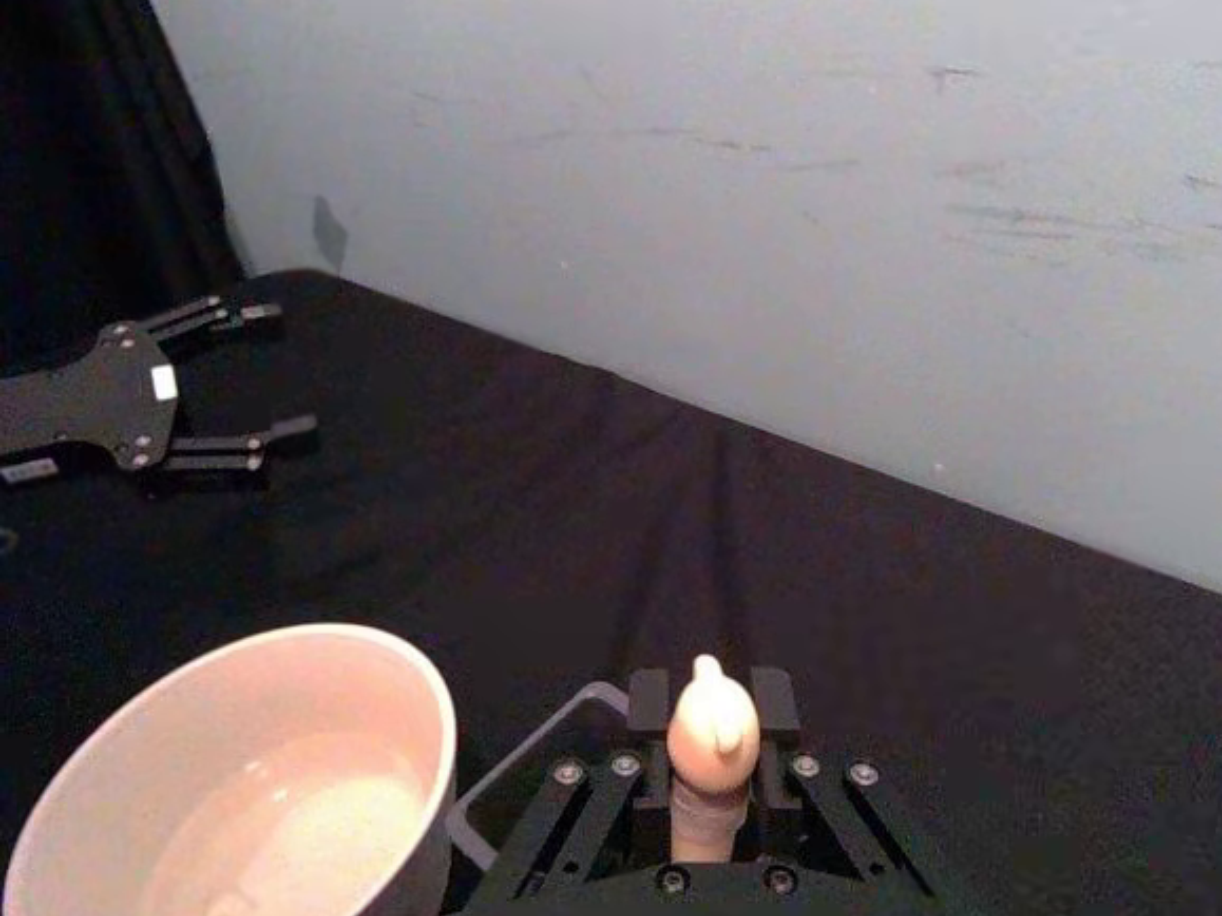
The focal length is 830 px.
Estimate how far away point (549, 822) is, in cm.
12.0
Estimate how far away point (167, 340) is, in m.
0.386
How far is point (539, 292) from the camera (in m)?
0.627
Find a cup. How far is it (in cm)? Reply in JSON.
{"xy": [269, 790], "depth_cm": 31.6}
